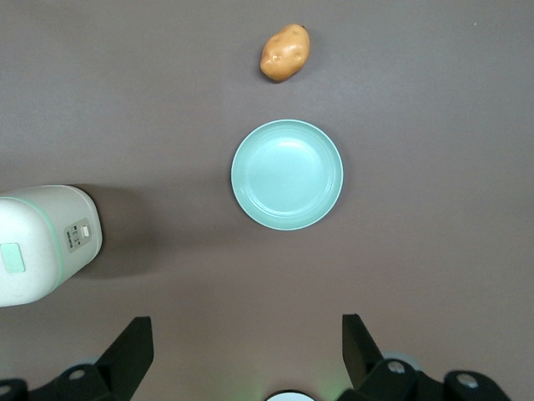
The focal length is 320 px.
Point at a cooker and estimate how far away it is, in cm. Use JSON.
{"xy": [42, 242], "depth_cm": 45.5}
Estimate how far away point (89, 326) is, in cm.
67.4
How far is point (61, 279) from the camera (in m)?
0.497
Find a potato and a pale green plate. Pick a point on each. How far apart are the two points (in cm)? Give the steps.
Potato: pixel (285, 53), depth ≈ 50.1 cm
Pale green plate: pixel (285, 173), depth ≈ 58.5 cm
Gap in the image plane ≈ 18.1 cm
Depth gap = 58.5 − 50.1 = 8.4 cm
Total distance = √(gap in the image plane² + depth gap²) = √(18.1² + 8.4²) = 20.0 cm
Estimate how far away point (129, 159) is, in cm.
59.5
